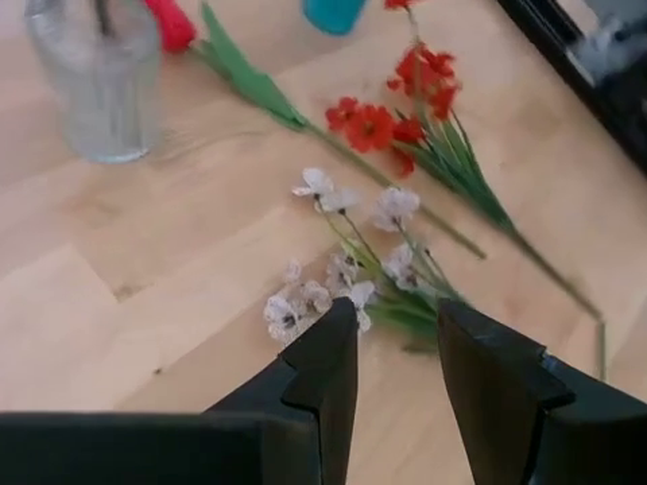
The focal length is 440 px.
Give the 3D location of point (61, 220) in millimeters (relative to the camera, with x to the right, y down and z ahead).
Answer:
(-154, -13, 267)

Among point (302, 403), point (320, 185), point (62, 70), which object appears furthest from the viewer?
point (320, 185)

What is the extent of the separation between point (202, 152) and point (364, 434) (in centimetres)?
22.0

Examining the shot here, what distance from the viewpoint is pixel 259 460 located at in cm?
3.6

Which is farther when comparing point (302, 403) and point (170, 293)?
point (170, 293)

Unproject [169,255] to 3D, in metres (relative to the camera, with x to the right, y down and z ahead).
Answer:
(-0.096, 0.008, 0.281)

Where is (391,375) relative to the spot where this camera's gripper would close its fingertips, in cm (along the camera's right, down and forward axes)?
(2.9, 7.2, 19.1)

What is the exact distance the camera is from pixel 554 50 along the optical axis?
504 millimetres

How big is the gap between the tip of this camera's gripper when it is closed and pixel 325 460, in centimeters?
5.1

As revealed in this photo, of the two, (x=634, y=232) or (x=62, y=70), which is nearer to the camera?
(x=62, y=70)

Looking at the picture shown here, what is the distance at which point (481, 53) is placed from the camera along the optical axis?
1.545 feet

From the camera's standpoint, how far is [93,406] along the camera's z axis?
0.782 feet

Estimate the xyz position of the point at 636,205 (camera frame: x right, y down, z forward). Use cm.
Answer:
(35.8, -4.2, 47.1)

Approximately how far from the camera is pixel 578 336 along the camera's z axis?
0.370 m

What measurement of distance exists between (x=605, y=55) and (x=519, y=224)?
0.949 feet

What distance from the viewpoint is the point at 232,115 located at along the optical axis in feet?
1.095

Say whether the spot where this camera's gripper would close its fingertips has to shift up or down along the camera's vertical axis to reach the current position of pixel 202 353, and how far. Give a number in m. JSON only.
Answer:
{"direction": "down", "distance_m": 0.046}

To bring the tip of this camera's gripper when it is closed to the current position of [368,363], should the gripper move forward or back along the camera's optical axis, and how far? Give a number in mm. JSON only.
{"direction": "forward", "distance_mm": 189}

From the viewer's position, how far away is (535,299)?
0.368 m

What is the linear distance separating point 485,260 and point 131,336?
274 millimetres

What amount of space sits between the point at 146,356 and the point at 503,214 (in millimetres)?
304

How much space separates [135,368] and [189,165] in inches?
5.39

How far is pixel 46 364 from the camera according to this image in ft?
0.783

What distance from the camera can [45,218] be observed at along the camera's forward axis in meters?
0.265

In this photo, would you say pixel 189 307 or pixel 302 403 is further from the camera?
pixel 189 307

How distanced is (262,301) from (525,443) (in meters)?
0.240

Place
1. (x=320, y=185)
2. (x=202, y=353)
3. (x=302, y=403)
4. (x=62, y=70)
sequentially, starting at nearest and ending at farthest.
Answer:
1. (x=302, y=403)
2. (x=62, y=70)
3. (x=202, y=353)
4. (x=320, y=185)
